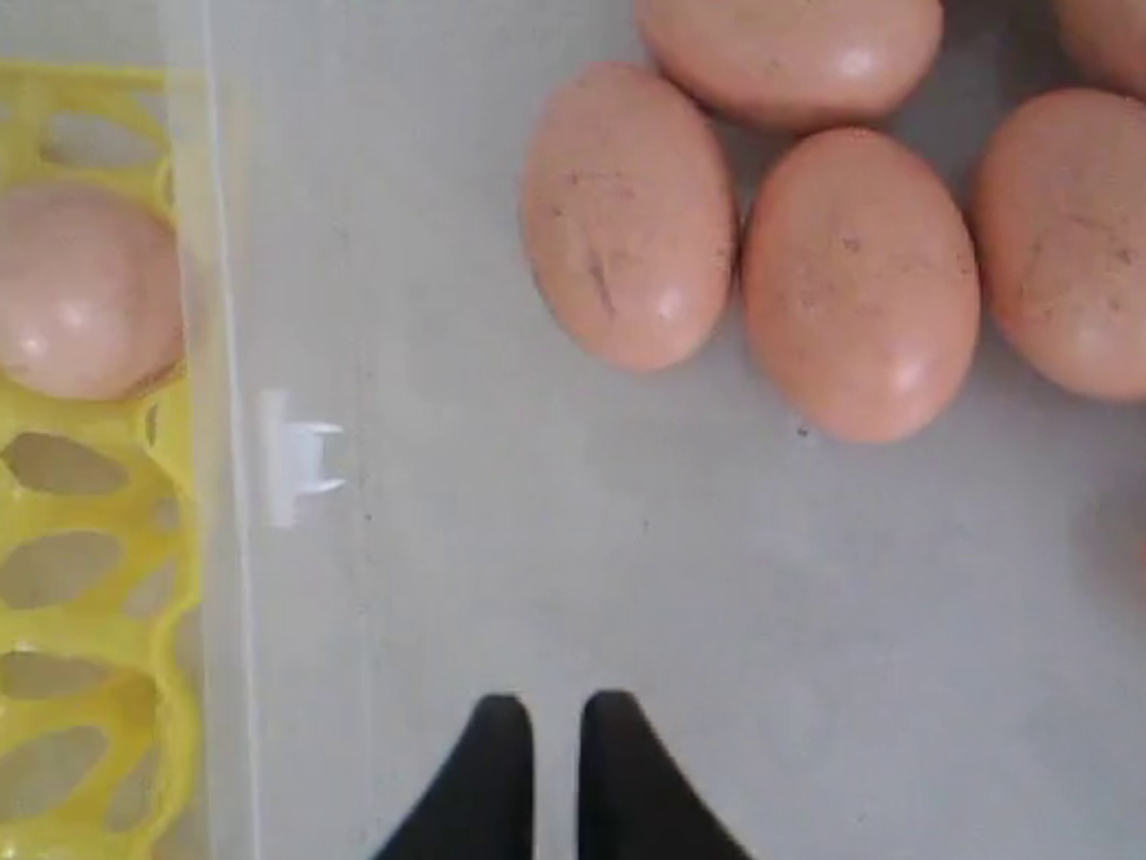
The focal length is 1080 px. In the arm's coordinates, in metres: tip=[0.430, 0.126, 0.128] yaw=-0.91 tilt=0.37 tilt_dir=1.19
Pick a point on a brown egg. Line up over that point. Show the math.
Brown egg: pixel (858, 251)
Spot straight below the gripper: (656, 602)
Offset right in the image ≈ 0.037 m
Offset up in the image ≈ 0.071 m
Image right, in the arm's axes = (cos(yaw), sin(yaw)) = (cos(-0.91), sin(-0.91)) = (0.614, -0.790)
Image up, in the arm's axes = (-sin(yaw), cos(yaw)) = (0.790, 0.614)
Move = offset right × image right + offset up × image up = 0.037 × (0.614, -0.790) + 0.071 × (0.790, 0.614) = (0.079, 0.014) m
Goal = tip + move = (0.430, 0.126) + (0.079, 0.014) = (0.509, 0.140) m
Distance to move = √(0.079² + 0.014²) = 0.080 m
Lined up to begin with (within 0.02 m)? 0.080 ≥ 0.02, so no
